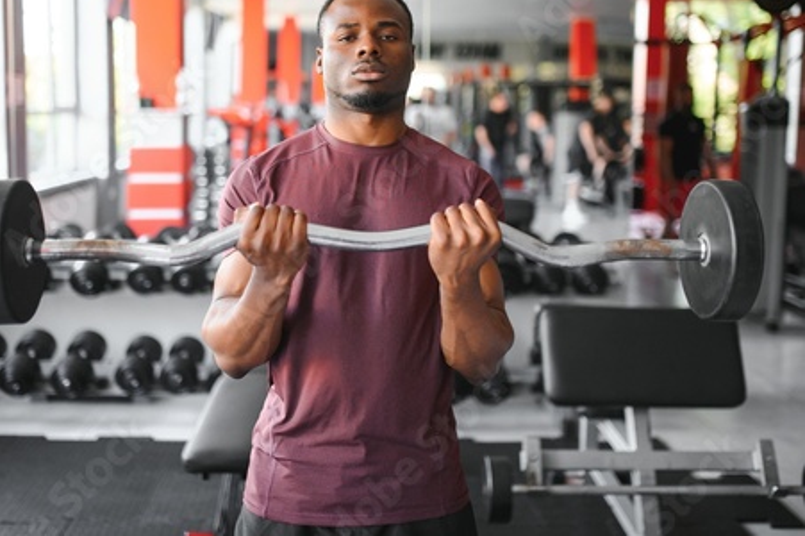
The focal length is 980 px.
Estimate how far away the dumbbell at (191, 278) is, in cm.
357.6
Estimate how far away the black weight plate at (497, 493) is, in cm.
221.1
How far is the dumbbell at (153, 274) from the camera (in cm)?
355.3
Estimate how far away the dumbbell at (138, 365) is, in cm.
336.1
